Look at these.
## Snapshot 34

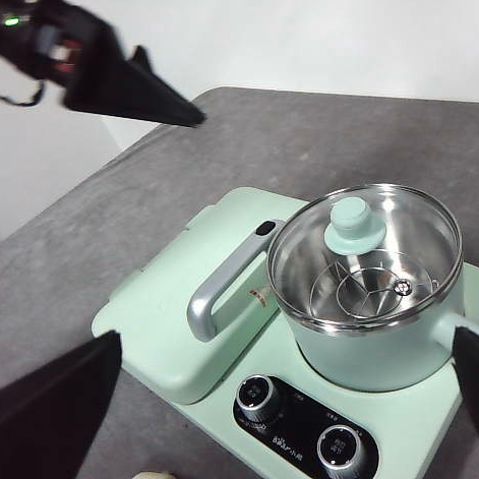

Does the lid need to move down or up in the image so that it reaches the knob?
down
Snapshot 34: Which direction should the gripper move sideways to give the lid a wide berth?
left
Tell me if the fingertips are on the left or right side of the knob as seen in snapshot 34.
left
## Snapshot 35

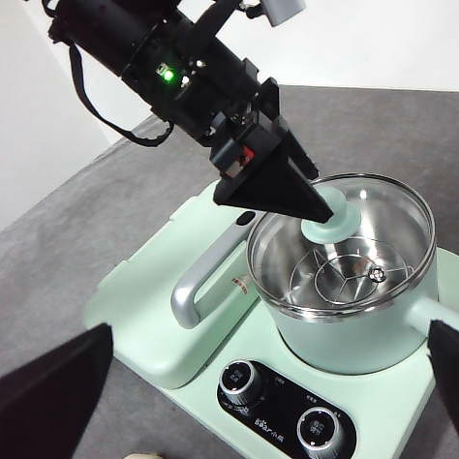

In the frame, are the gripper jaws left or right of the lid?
left
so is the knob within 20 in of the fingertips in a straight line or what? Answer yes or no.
yes
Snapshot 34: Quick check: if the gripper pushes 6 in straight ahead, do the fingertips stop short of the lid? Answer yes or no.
yes
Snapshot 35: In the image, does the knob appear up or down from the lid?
down
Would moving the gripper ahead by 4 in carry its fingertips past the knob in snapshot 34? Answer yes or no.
no
